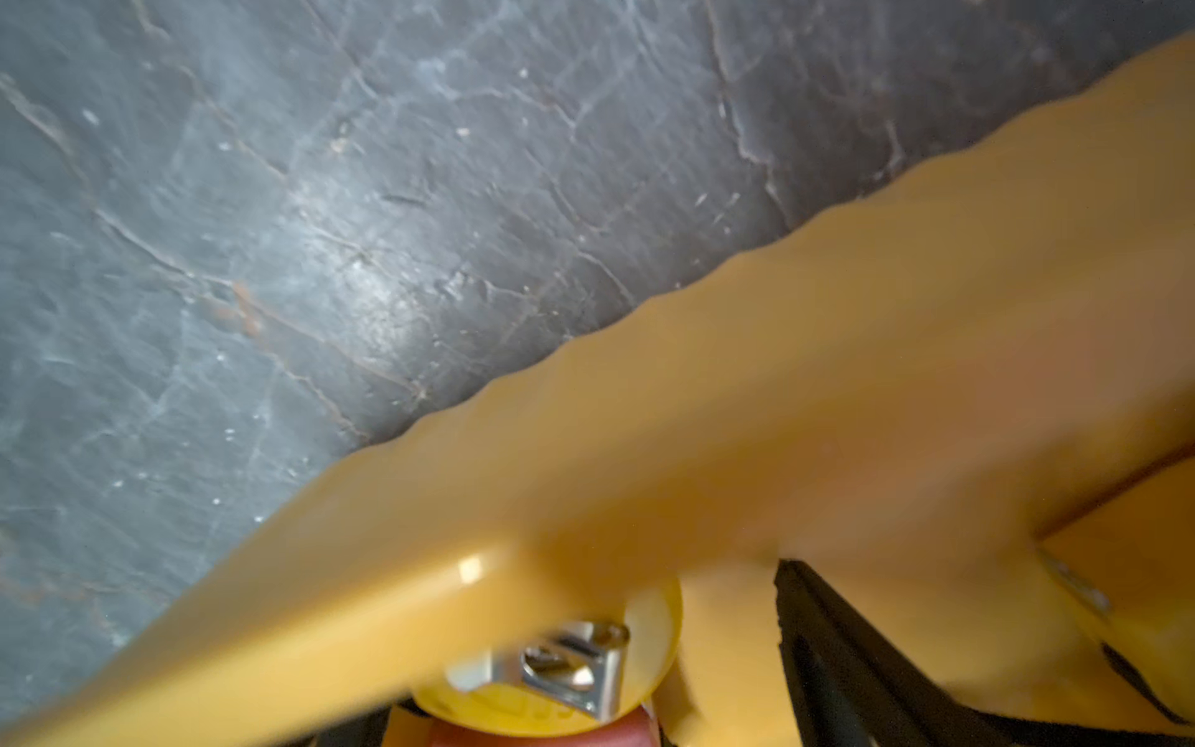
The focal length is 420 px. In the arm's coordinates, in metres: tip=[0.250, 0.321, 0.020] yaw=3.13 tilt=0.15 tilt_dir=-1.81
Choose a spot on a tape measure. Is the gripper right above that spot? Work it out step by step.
Tape measure: pixel (551, 671)
Spot straight below the gripper: (591, 602)
Gap right in the image ≈ -0.009 m
Gap up in the image ≈ 0.001 m
Image right, in the arm's axes = (cos(yaw), sin(yaw)) = (cos(3.13), sin(3.13)) = (-1.000, 0.012)
Image up, in the arm's axes = (-sin(yaw), cos(yaw)) = (-0.012, -1.000)
Move = gap right × image right + gap up × image up = -0.009 × (-1.000, 0.012) + 0.001 × (-0.012, -1.000) = (0.009, -0.001) m
Goal = tip + move = (0.250, 0.321) + (0.009, -0.001) = (0.259, 0.320) m
Distance to move = √(0.009² + (-0.001)²) = 0.009 m
Lined up (within 0.02 m)? 0.009 < 0.02, so yes
